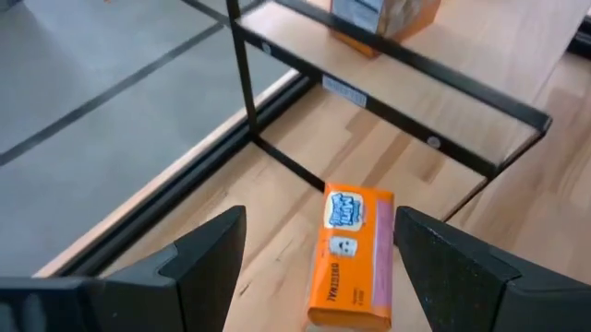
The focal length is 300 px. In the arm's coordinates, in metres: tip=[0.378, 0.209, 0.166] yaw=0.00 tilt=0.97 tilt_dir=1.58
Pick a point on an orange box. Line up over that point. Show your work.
Orange box: pixel (355, 254)
Spot straight below the gripper: (319, 262)
Error right in the picture ≈ 0.019 m
Error up in the picture ≈ 0.004 m
Picture right, in the arm's axes = (cos(yaw), sin(yaw)) = (cos(0.00), sin(0.00)) = (1.000, 0.000)
Picture up, in the arm's axes = (-sin(yaw), cos(yaw)) = (0.000, 1.000)
Move = error right × picture right + error up × picture up = 0.019 × (1.000, 0.000) + 0.004 × (0.000, 1.000) = (0.019, 0.004) m
Target = tip + move = (0.378, 0.209) + (0.019, 0.004) = (0.397, 0.213) m
Distance to move = √(0.019² + 0.004²) = 0.019 m
Lined up already (within 0.02 m)? 0.019 < 0.02, so yes
